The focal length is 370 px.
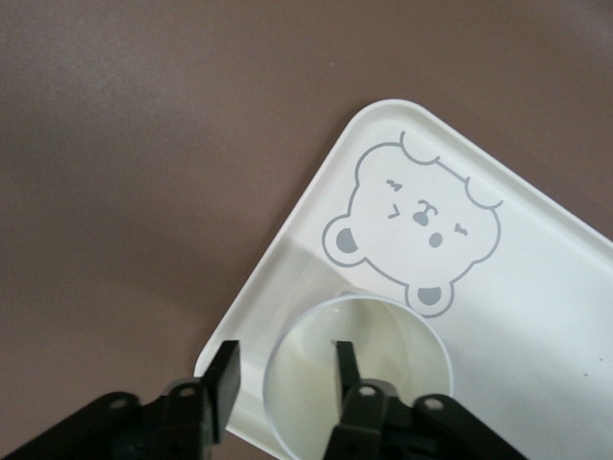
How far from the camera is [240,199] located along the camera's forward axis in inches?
8.76

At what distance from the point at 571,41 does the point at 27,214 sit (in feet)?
1.141

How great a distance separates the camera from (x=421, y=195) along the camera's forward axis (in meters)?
0.227

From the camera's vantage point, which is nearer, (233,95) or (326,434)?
(326,434)

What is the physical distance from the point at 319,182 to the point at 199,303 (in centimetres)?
10.2

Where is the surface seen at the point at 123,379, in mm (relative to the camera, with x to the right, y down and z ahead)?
(-112, 87, 222)

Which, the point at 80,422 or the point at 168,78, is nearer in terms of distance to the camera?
the point at 80,422

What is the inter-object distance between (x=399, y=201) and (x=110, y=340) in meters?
0.193

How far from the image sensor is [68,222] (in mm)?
216

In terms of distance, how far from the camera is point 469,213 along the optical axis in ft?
0.755

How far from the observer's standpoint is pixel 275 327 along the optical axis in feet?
0.732

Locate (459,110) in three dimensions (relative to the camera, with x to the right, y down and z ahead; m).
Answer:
(0.093, -0.077, 0.230)

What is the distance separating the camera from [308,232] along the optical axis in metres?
0.223

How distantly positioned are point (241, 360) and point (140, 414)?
0.373 feet

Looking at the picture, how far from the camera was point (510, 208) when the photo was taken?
9.14 inches

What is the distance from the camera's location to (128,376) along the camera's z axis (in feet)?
0.729

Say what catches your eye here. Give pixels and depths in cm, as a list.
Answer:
- cup (395,350): 20.9 cm

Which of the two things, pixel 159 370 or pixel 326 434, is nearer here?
pixel 326 434
